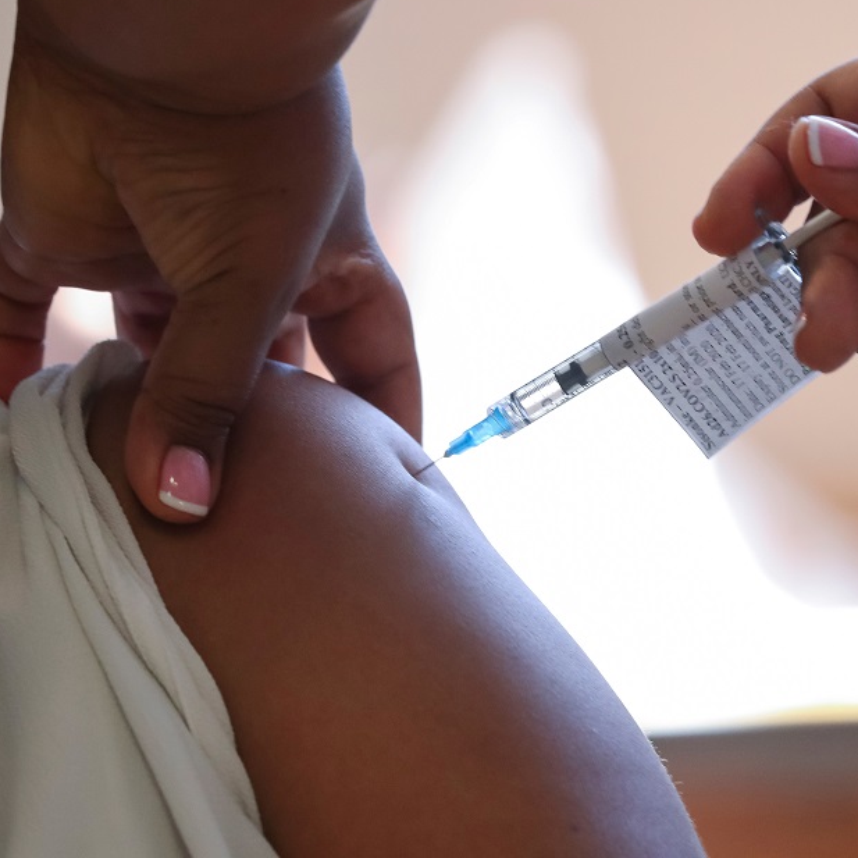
Is it the case that point <198, 661> is closer to the camera than the syringe located at <638, 335>? Answer in JSON.
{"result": true}

What's the distance from my viewpoint to point <257, 54> in cm? Answer in JSON.
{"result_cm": 29.8}

Is point <123, 576> more distant from the camera than 70 centimetres? Answer in JSON.
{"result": false}

So how far away from us is point <171, 168> in this picture in cm? Answer in JSON.
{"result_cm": 31.4}

In three-dimensional space, how far apart are point <123, 576> and the syringe located at <638, 335> in cm? Answer in JSON.
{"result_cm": 11.1}

